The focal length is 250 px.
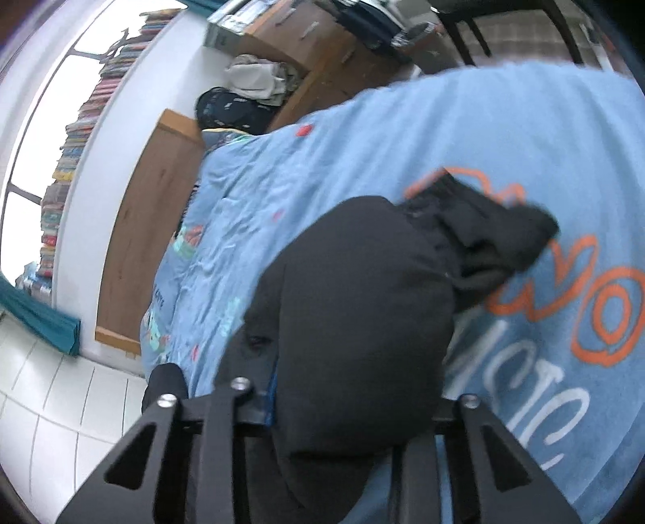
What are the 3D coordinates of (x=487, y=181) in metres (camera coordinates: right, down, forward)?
(0.104, -0.057, 0.122)

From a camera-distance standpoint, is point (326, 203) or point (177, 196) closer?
point (326, 203)

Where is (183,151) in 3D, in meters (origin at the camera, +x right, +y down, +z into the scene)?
(-0.764, -0.676, 1.122)

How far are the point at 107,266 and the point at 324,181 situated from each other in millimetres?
1551

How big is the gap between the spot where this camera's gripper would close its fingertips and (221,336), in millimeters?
346

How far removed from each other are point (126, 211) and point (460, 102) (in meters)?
1.56

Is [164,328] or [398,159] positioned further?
[164,328]

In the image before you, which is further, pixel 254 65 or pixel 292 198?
pixel 254 65

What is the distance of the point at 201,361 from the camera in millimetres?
466

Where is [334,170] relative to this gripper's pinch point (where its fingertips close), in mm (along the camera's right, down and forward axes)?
(17, -162, 161)

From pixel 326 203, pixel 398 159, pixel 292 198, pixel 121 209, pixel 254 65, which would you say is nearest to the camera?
pixel 398 159

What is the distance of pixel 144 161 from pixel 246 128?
62.3 cm

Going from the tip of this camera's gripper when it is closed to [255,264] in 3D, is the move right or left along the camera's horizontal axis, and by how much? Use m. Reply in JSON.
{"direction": "left", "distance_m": 0.105}

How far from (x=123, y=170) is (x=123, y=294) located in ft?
2.52

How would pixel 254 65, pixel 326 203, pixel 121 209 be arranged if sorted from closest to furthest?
pixel 326 203, pixel 254 65, pixel 121 209

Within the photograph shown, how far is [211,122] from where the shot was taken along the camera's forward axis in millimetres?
1016

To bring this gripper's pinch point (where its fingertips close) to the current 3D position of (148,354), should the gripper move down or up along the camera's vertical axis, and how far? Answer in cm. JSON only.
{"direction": "down", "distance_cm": 41.3}

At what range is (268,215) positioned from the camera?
0.43m

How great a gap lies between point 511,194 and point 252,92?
4.479 ft

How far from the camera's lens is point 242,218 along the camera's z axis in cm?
55.0

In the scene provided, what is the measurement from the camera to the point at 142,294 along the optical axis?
1.27 meters

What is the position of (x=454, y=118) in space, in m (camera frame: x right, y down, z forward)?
(0.108, -0.123, 0.150)

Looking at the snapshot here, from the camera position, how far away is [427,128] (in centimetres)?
17.3

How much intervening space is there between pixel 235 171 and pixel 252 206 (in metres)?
0.44

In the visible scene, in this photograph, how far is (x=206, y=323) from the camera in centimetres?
52.3

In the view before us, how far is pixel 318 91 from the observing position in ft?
3.37

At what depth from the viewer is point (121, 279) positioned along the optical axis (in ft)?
3.88
